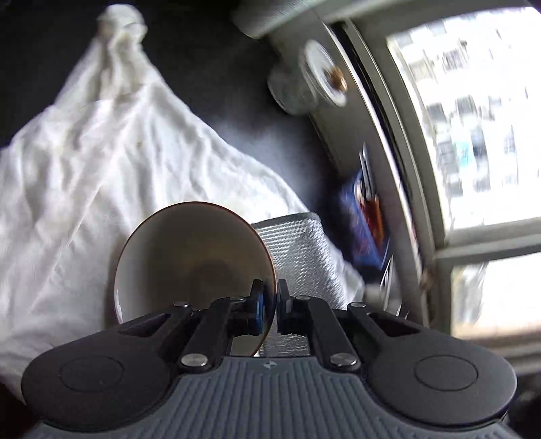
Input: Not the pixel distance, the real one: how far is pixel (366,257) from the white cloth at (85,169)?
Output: ~16.6 inches
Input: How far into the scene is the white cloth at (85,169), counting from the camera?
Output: It's roughly 5.6 inches from the lens.
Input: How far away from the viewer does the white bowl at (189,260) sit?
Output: About 6.2 inches from the camera.
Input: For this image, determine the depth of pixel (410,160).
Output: Looks like 16.8 inches.
